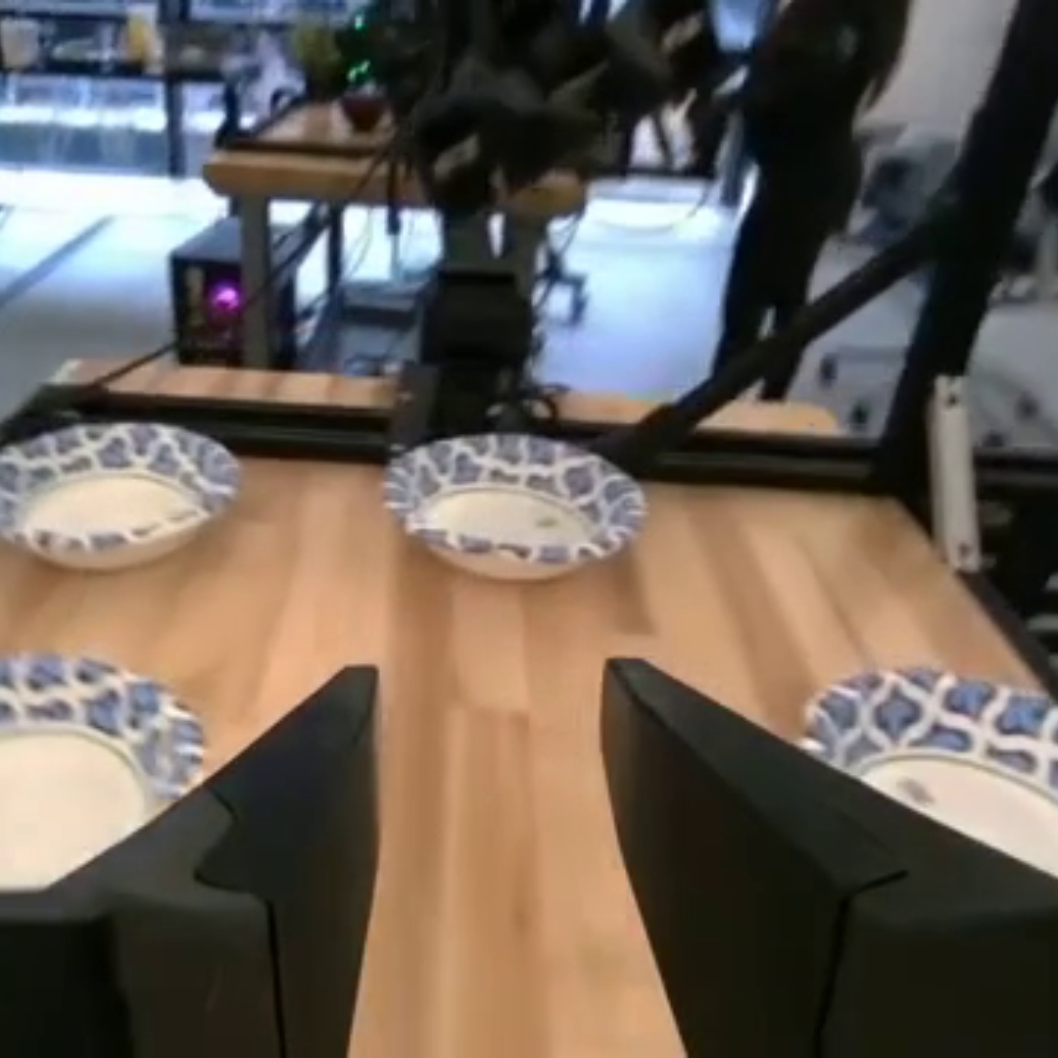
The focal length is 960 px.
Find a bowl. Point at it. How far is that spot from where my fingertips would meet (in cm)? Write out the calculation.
Where the fingertips would meet: at (489, 705), depth ≈ 11.0 cm
Bowl: at (512, 501), depth ≈ 73.9 cm
Ahead = object depth - fingertip depth = 73.9 - 11.0 = 62.9 cm
Right of the fingertips ≈ 7.7 cm
Down from the fingertips ≈ -4.9 cm
Straight-line distance = √(ahead² + right² + down²) = √(62.9² + 7.7² + (-4.9)²) = 63.6 cm
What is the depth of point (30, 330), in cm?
361.0
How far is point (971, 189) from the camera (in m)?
0.67
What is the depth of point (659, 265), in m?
4.66
